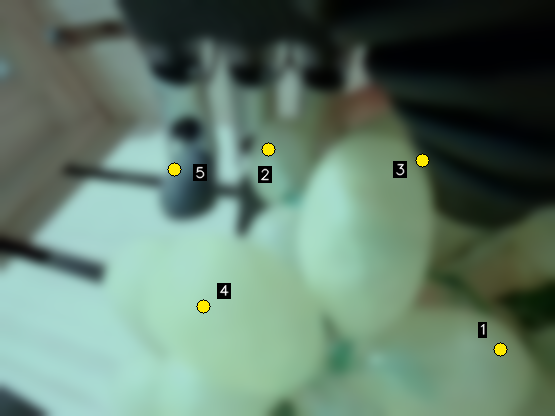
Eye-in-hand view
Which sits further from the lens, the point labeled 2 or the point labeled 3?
point labeled 2
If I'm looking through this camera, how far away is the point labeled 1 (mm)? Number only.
66
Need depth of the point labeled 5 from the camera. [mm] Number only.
128
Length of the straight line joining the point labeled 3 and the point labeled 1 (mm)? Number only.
38
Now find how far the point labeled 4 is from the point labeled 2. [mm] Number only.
57
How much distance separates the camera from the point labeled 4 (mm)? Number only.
64
